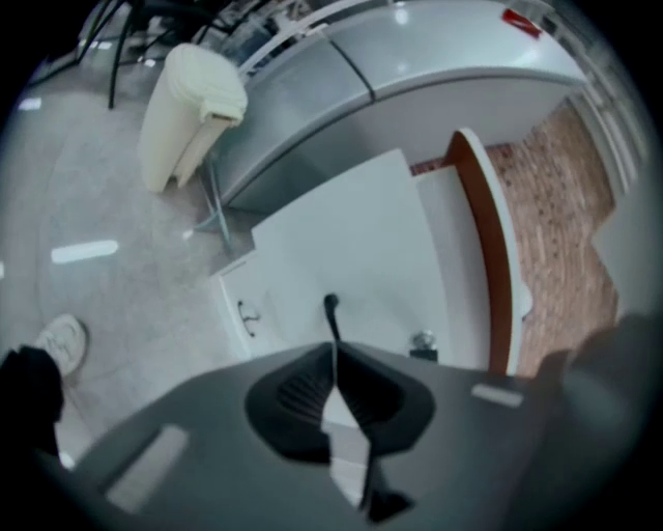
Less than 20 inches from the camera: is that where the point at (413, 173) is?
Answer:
no
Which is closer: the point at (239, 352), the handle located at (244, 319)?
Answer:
the handle located at (244, 319)
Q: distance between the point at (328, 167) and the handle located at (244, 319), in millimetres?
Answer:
~610 millimetres
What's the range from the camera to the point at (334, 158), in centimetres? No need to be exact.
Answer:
~50 centimetres
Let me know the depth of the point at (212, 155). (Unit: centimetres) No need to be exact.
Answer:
~48 centimetres
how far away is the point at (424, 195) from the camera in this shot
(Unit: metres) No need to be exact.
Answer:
~0.18 metres
